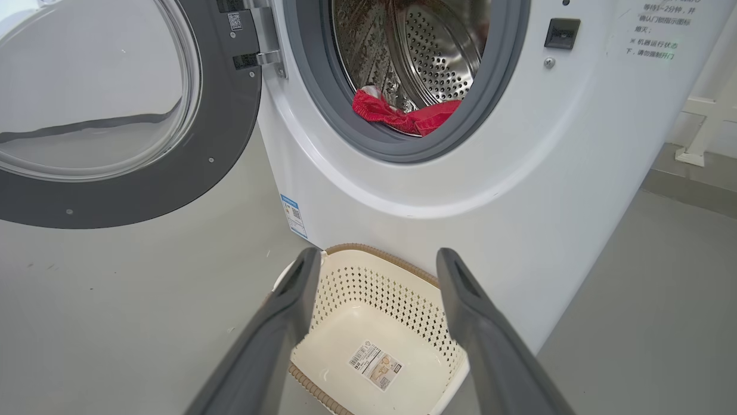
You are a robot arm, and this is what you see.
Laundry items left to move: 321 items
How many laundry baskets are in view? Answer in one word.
One

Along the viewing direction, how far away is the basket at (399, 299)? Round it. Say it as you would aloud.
fifty-four centimetres

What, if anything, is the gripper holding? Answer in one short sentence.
The gripper isn't holding anything.

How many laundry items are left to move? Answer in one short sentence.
There are 321 items left to move.

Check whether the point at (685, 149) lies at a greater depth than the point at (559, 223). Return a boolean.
true

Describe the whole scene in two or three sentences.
A white front-loading washing machine stands on a grey floor with its round door swung open, and a red cloth lies at the front of its metal drum. A cream plastic basket with a perforated side and a label on its bottom sits on the floor in front of the machine. Two dark gripper fingers reach in from the bottom of the view.

